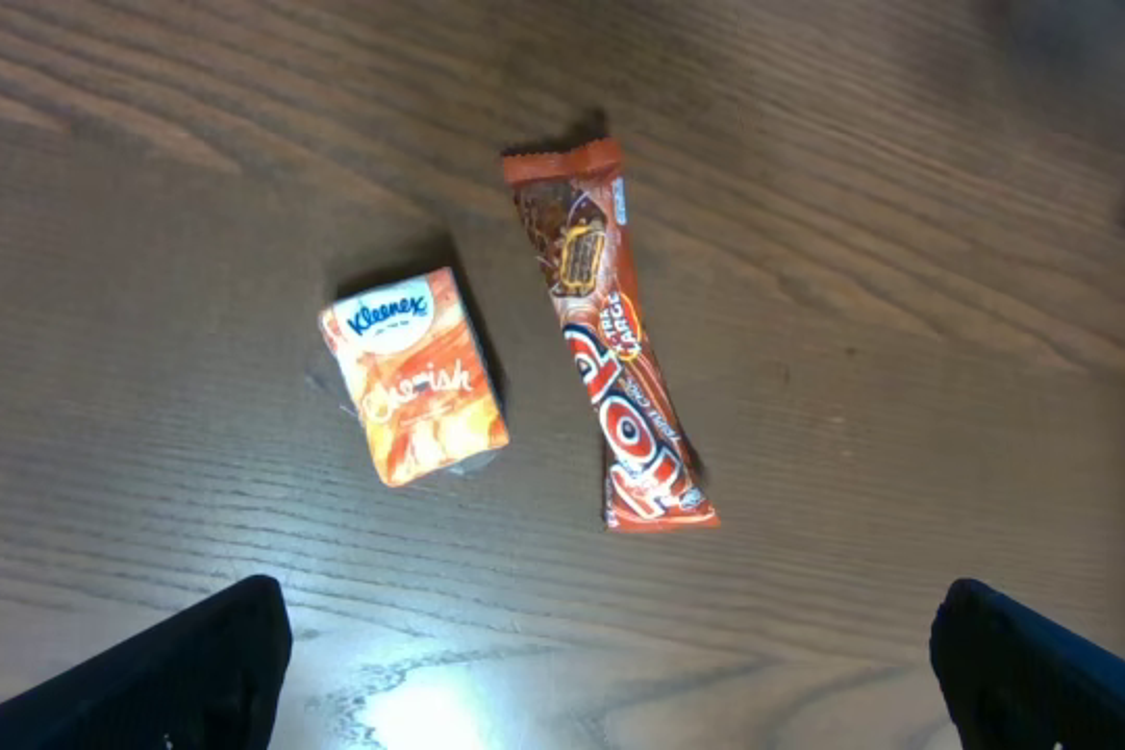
[INFO] the small orange tissue pack at pixel (398, 332) width (real): 2.0 inches
[INFO] the small orange tissue pack at pixel (398, 332) longest dimension: 2.9 inches
[INFO] spatial distance the small orange tissue pack at pixel (398, 332) to the long orange-brown snack bar at pixel (565, 184): 3.6 inches
[INFO] range to the small orange tissue pack at pixel (398, 332): 10.1 inches
[INFO] the long orange-brown snack bar at pixel (565, 184) distance to camera: 10.9 inches
